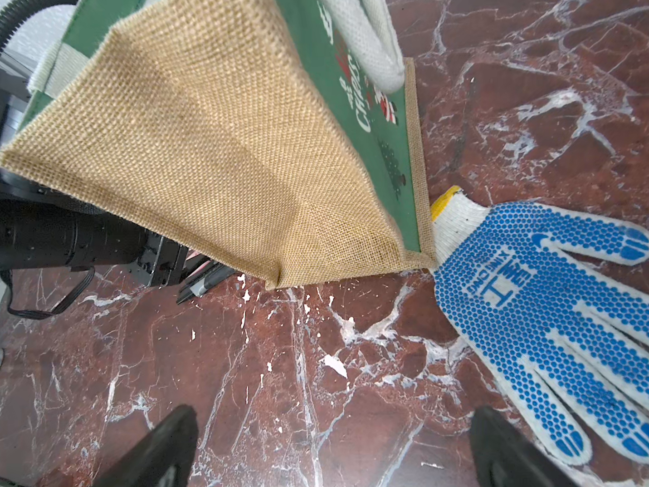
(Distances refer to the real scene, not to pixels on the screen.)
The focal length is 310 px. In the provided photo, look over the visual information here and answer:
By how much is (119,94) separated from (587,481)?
0.35 meters

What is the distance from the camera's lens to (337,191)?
23.8cm

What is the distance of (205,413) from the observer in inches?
13.10

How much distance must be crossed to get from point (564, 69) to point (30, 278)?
870 millimetres

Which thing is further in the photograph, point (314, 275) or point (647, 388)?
point (314, 275)

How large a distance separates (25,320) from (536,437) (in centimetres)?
75.3

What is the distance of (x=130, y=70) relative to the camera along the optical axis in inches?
5.88

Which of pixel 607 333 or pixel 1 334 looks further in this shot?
pixel 1 334

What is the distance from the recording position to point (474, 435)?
0.09 meters

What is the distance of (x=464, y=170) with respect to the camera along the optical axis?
301 millimetres

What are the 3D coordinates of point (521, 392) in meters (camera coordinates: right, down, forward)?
(0.145, 0.102, 0.222)

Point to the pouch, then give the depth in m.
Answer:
(212,150), 0.195 m

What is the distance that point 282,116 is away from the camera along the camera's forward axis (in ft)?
0.53

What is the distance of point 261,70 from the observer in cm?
13.6

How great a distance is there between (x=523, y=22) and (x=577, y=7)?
1.85 inches

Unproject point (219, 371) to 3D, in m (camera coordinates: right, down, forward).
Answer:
(-0.117, 0.133, 0.343)

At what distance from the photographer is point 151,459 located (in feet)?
0.24

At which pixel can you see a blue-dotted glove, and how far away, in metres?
[565, 310], 0.227 metres

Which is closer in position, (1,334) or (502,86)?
(502,86)
